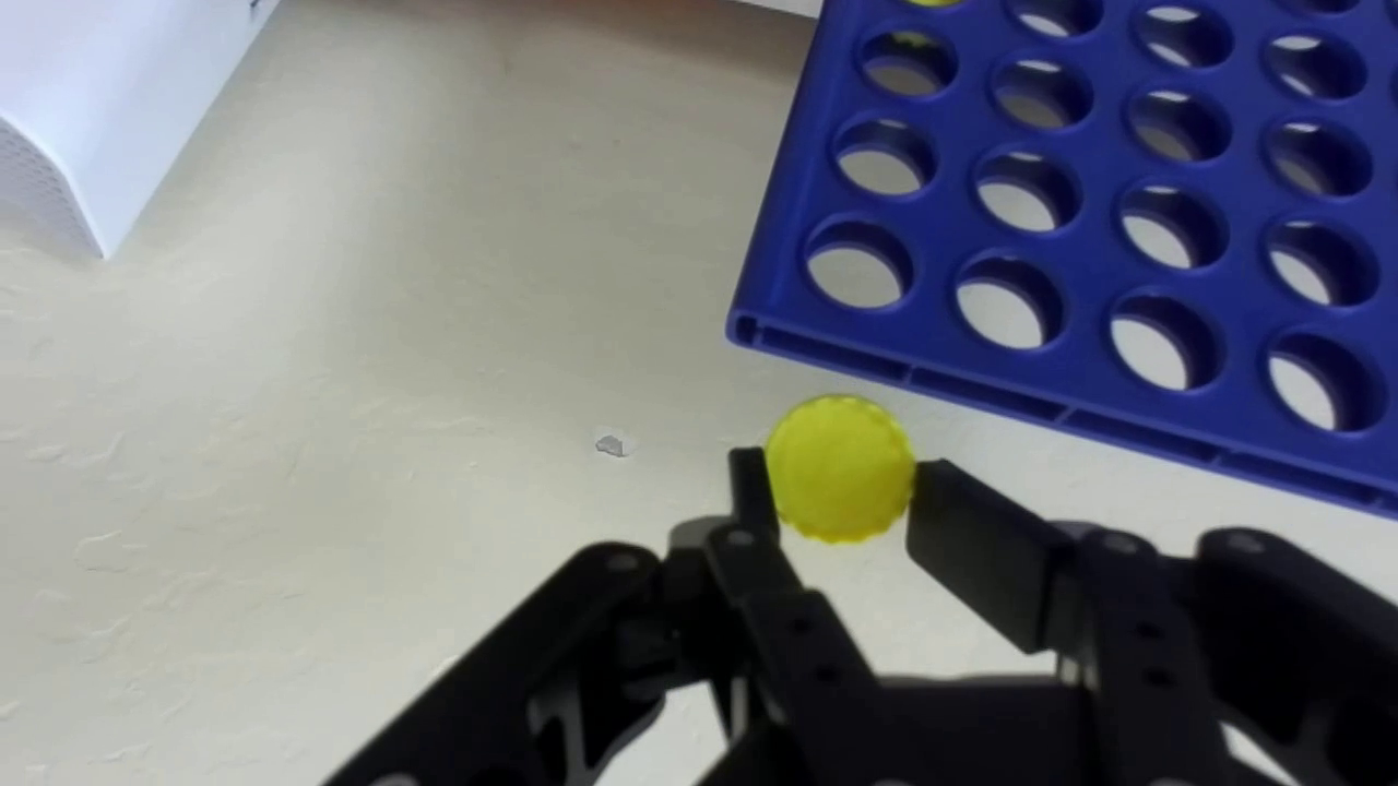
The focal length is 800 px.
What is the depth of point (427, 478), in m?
0.344
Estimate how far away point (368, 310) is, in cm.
37.2
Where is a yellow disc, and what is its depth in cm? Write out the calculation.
Pixel: (838, 466)
Opposite edges: (827, 396), (856, 541)
Size in the image = sqrt((856 - 827)^2 + (541 - 396)^2) = 148 px
True size: about 3.0 cm
Distance from the camera = focal length * true size / size in the image = 800 * 3.0 / 148 = 16.2 cm
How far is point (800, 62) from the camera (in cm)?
45.2
